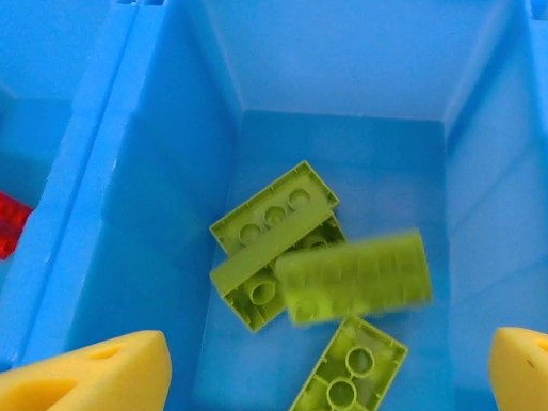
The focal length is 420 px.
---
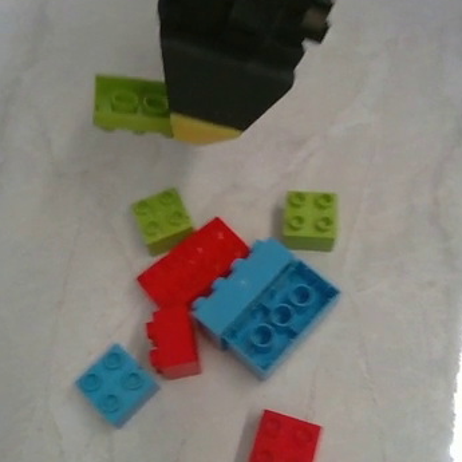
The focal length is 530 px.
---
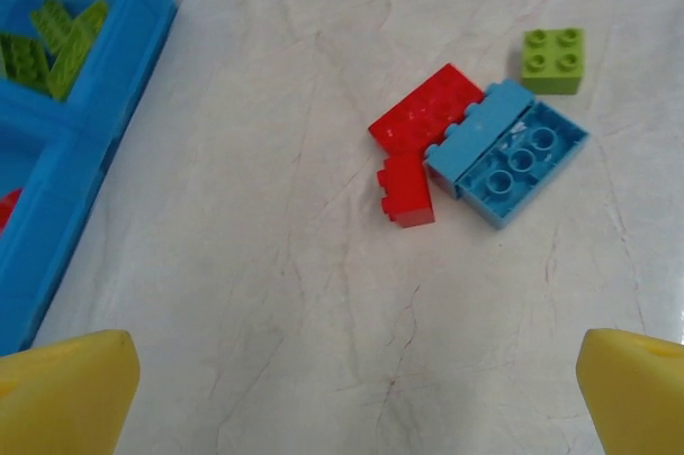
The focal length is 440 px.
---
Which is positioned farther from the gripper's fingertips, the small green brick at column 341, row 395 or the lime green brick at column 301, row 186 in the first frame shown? lime green brick
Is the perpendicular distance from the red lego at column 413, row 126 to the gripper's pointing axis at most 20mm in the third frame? Nope.
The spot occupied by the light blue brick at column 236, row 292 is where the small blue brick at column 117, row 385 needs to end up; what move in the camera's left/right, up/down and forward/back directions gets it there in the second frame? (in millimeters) right 64, then up 49, then forward 6
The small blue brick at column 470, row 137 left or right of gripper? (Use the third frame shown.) right
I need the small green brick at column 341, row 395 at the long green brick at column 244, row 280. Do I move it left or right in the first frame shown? left
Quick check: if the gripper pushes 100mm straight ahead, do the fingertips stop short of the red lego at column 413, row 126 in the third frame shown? Yep.
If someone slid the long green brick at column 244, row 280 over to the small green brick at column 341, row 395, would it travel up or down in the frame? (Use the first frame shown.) down
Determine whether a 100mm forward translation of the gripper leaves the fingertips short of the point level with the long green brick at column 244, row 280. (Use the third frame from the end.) Nope.
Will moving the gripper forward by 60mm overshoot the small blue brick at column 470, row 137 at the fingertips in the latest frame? Nope.
